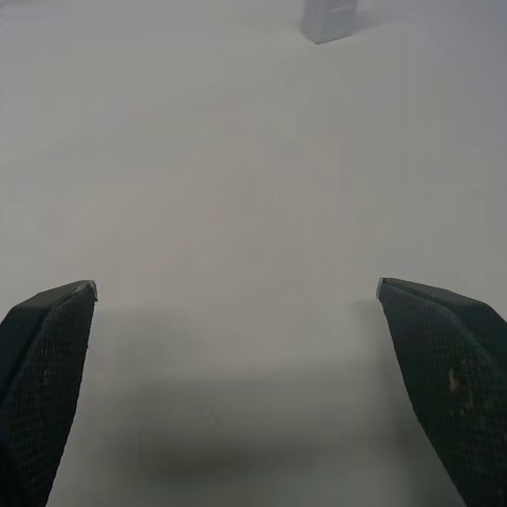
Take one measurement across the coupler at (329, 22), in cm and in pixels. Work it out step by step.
True span ≈ 2.6 cm
Endpoints: (301, 22), (355, 22)
Apparent span = 355 - 301 = 54 px
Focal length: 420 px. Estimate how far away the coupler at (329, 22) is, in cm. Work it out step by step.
Distance = focal length · true span / apparent span = 420 · 2.6 / 54 = 20.2 cm
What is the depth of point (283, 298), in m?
0.116
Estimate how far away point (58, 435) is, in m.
0.075
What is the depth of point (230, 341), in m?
0.110
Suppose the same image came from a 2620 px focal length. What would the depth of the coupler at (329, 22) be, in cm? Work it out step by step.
Distance = focal length · true span / apparent span = 2620 · 2.6 / 54 = 126.1 cm
